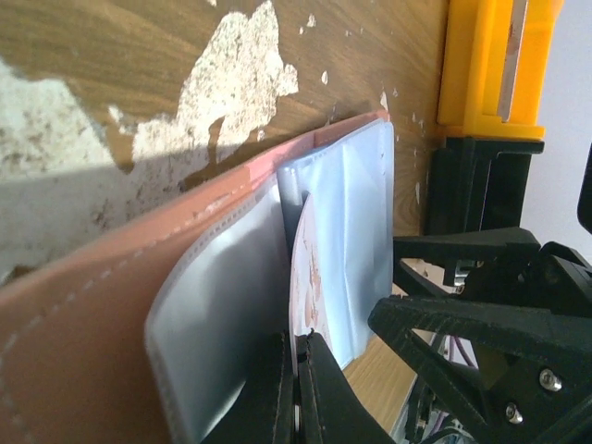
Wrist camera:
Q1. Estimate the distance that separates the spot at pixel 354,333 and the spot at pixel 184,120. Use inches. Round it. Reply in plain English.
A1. Roughly 4 inches in a straight line.

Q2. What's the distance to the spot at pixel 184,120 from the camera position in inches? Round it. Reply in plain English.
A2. The depth is 3 inches.

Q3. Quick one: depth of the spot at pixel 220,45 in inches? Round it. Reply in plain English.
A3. 3 inches from the camera.

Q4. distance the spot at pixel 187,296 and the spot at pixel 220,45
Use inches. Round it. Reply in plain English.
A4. Best guess: 2 inches.

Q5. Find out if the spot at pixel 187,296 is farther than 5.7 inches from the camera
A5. No

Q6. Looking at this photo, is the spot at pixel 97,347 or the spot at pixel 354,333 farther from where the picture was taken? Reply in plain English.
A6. The spot at pixel 354,333 sits farther back.

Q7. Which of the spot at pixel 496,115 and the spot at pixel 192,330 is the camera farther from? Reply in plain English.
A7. The spot at pixel 496,115 lies farther out.

